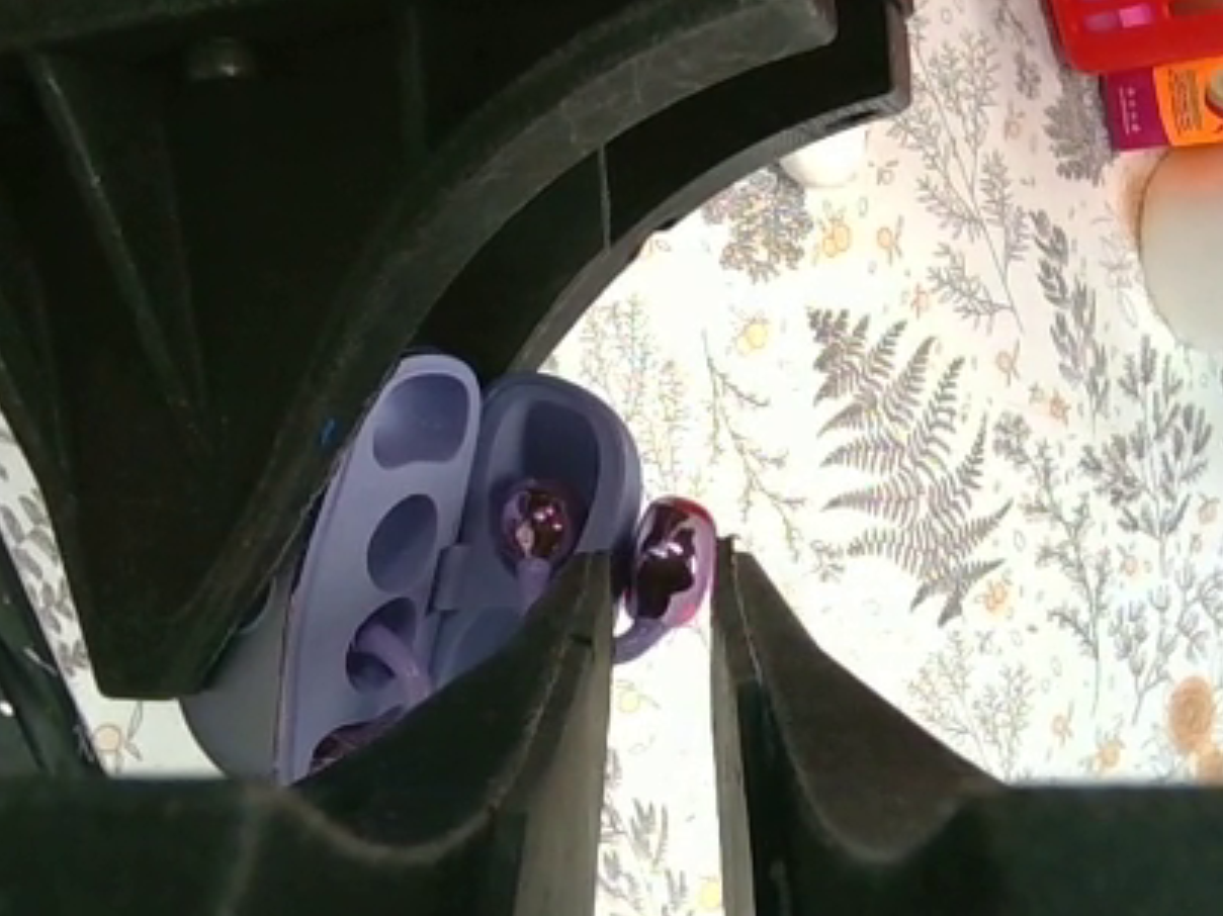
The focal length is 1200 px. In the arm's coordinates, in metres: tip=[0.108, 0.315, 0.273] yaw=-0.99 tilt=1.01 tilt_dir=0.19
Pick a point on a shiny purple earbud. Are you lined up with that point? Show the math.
Shiny purple earbud: pixel (538, 523)
Where the gripper would land if lowered vertically: (639, 572)
Error right in the picture: about -0.009 m
Error up in the picture: about 0.006 m
Picture right, in the arm's axes = (cos(yaw), sin(yaw)) = (cos(-0.99), sin(-0.99)) = (0.549, -0.836)
Picture up, in the arm's axes = (-sin(yaw), cos(yaw)) = (0.836, 0.549)
Move = error right * picture right + error up * picture up = -0.009 * (0.549, -0.836) + 0.006 * (0.836, 0.549) = (0.000, 0.011) m
Goal = tip + move = (0.108, 0.315) + (0.000, 0.011) = (0.108, 0.326) m
Length of the move = sqrt(0.000^2 + 0.011^2) = 0.011 m
Lined up (within 0.02 m)? 0.011 < 0.02, so yes
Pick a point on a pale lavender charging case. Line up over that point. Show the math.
Pale lavender charging case: pixel (405, 553)
Where the gripper would land if lowered vertically: (639, 572)
Error right in the picture: about -0.025 m
Error up in the picture: about 0.002 m
Picture right, in the arm's axes = (cos(yaw), sin(yaw)) = (cos(-0.99), sin(-0.99)) = (0.549, -0.836)
Picture up, in the arm's axes = (-sin(yaw), cos(yaw)) = (0.836, 0.549)
Move = error right * picture right + error up * picture up = -0.025 * (0.549, -0.836) + 0.002 * (0.836, 0.549) = (-0.012, 0.022) m
Goal = tip + move = (0.108, 0.315) + (-0.012, 0.022) = (0.096, 0.337) m
Length of the move = sqrt((-0.012)^2 + 0.022^2) = 0.025 m
Lined up already (within 0.02 m)? 0.025 >= 0.02, so no
